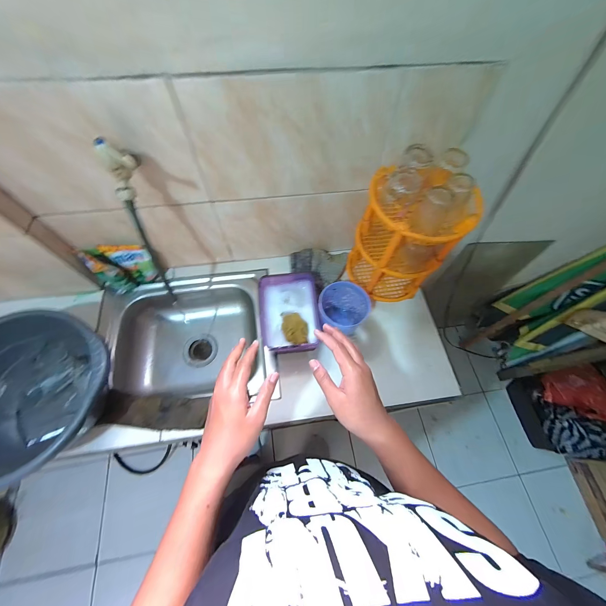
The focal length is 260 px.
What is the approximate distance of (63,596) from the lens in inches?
49.64

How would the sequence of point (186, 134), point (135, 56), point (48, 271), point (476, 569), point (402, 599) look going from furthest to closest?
point (48, 271), point (186, 134), point (135, 56), point (476, 569), point (402, 599)

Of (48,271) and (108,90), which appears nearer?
(108,90)

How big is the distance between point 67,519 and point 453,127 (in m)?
2.218

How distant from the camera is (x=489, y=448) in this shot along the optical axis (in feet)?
4.469

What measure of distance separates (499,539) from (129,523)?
5.203 ft

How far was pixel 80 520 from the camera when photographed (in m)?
1.348

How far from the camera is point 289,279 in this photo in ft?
2.709

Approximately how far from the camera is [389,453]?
0.367 meters

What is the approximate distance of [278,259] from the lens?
2.733 feet

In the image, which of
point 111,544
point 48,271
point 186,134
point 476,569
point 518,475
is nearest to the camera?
point 476,569

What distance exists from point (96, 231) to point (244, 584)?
0.762 meters

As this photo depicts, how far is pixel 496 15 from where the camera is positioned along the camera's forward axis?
487 millimetres

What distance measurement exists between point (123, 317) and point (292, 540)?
79.6 centimetres

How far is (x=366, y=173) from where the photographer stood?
0.623 m

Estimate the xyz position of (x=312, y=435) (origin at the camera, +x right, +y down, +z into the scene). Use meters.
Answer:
(0.053, 0.705, 1.401)

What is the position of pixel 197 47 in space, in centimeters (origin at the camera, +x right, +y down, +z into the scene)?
(-15.7, -37.8, 38.9)

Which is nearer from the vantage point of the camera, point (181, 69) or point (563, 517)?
point (181, 69)

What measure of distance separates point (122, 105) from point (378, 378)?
2.671 feet

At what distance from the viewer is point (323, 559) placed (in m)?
0.203

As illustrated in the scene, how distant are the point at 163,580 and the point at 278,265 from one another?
0.696 m

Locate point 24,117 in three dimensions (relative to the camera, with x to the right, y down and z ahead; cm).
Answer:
(-46.8, -31.1, 44.2)

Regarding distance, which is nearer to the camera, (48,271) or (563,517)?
(48,271)
